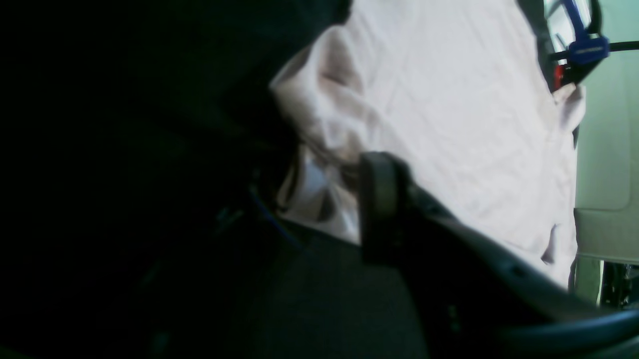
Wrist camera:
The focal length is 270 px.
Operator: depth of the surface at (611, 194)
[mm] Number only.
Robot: 535
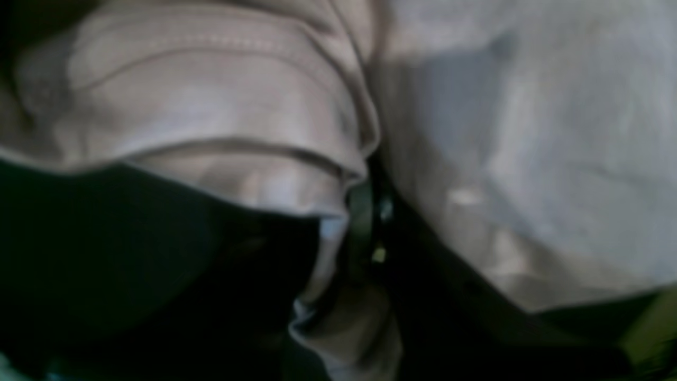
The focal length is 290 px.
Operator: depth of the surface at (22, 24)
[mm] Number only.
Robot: 83
